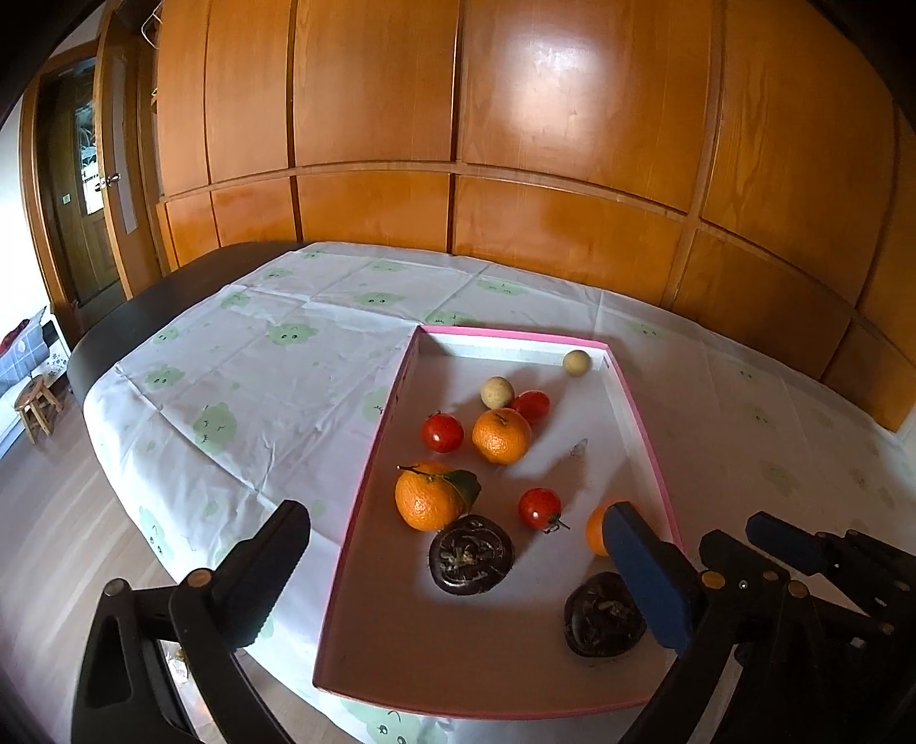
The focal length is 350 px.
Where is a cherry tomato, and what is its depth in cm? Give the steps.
Position in the image: (443, 432)
Endpoints: (422, 428), (463, 438)
Size in the image = sqrt((463 - 422)^2 + (438 - 428)^2) = 42 px
True size ≈ 2.8 cm
Distance = focal length * true size / size in the image = 350 * 2.8 / 42 = 23.3 cm
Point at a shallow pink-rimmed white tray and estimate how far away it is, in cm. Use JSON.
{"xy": [402, 644], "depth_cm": 14.7}
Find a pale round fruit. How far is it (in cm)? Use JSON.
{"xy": [497, 394], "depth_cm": 26.7}
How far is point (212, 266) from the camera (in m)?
0.577
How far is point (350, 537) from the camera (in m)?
0.168
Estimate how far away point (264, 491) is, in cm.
21.2
